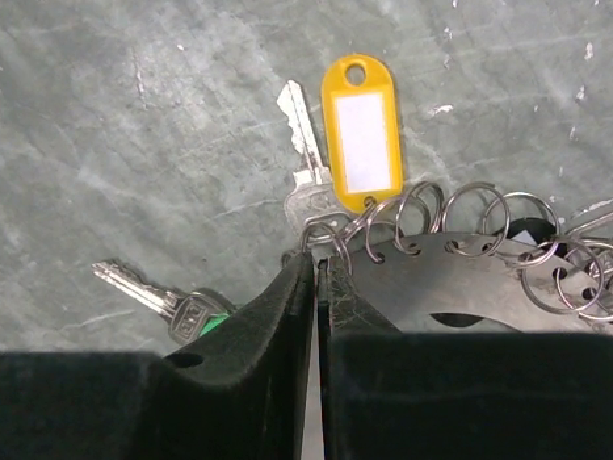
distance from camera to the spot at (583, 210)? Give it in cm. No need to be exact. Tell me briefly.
16 cm from the camera.
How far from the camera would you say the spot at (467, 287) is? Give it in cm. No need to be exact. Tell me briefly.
Close to 16 cm.
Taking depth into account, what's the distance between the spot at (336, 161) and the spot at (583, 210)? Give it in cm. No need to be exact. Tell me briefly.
Roughly 8 cm.
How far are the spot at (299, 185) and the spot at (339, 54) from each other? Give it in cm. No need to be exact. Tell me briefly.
Just about 4 cm.
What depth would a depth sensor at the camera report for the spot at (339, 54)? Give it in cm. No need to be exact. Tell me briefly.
15 cm or so.
